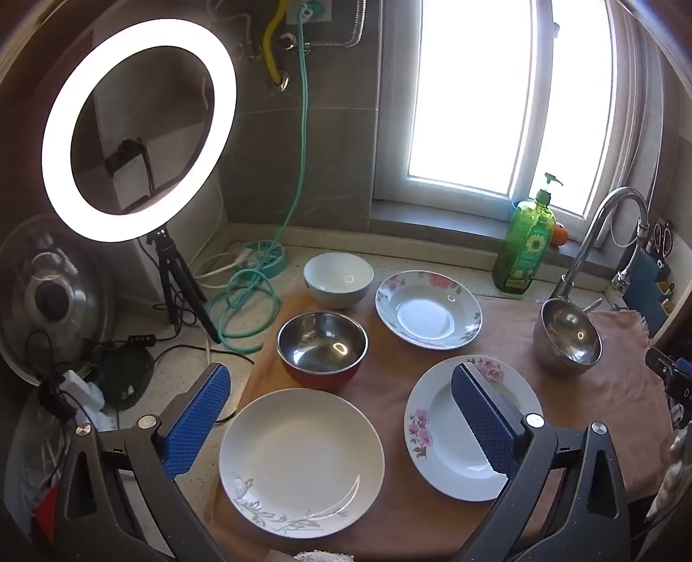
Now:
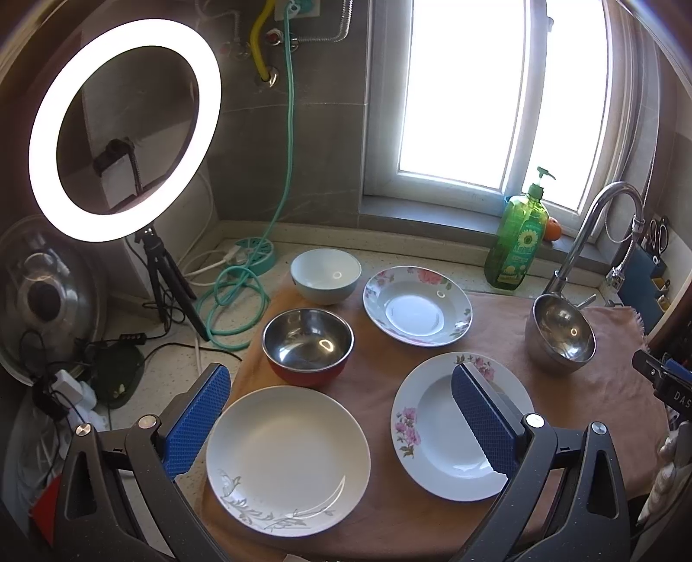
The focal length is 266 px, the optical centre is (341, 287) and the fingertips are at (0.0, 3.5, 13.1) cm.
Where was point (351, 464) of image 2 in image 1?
[364, 465]
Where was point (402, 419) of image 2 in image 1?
[415, 421]
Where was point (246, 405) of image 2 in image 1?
[260, 407]
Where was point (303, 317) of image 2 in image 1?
[317, 321]
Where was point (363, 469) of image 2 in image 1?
[377, 471]
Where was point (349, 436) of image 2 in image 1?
[362, 438]
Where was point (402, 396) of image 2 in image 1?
[414, 398]
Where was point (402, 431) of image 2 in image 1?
[415, 432]
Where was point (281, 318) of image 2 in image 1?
[296, 321]
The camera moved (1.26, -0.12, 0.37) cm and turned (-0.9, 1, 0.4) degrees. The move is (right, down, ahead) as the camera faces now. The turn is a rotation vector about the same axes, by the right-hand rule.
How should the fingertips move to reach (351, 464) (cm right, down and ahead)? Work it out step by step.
Match in image 1: (364, 465)
Lens distortion: too large to triangulate
Estimated depth ≈ 24.3 cm
Right of the camera ≈ 1.1 cm
Down from the camera ≈ 19.2 cm
Offset = (right, down, depth) − fingertips = (1.1, 19.2, 24.3) − (0.0, 3.5, 13.1) = (1.1, 15.7, 11.2) cm
Would closing now pinch that exact spot? no
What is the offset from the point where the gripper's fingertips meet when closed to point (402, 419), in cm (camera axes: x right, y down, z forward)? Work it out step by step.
Match in image 1: (415, 421)
Lens distortion: too large to triangulate
Estimated depth ≈ 27.3 cm
Right of the camera ≈ 6.9 cm
Down from the camera ≈ 15.2 cm
Offset = (right, down, depth) − fingertips = (6.9, 15.2, 27.3) − (0.0, 3.5, 13.1) = (6.9, 11.7, 14.2) cm
Would closing now pinch that exact spot? no
